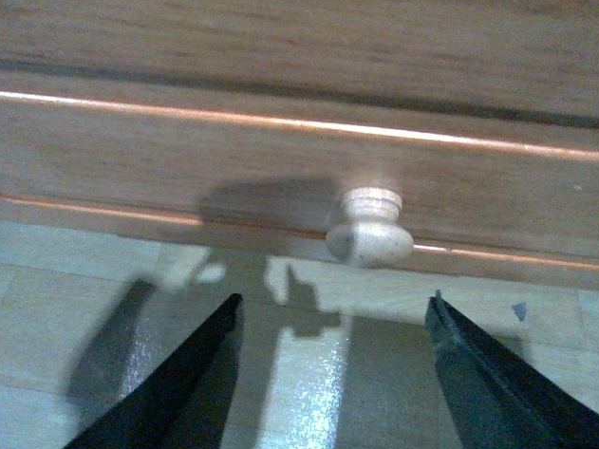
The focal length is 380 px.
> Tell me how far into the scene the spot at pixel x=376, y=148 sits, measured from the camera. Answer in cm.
9 cm
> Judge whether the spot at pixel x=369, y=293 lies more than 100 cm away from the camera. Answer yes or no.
No
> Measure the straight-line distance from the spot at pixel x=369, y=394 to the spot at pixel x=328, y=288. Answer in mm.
133 mm
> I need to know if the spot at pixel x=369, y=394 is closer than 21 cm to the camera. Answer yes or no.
No
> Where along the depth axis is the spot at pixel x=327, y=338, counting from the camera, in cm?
46 cm
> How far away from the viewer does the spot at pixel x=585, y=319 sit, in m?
0.45 m
